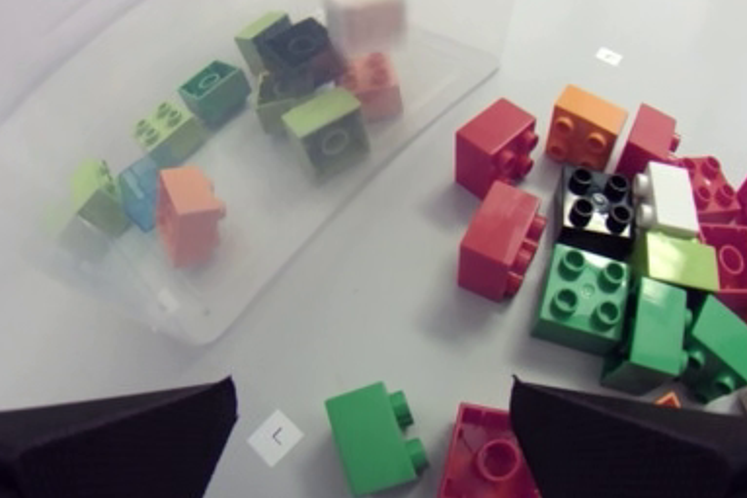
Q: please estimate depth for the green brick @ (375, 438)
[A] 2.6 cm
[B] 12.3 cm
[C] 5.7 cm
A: B
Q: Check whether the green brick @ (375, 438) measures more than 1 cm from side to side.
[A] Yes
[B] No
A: A
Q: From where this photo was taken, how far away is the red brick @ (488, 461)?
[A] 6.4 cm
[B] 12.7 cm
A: B
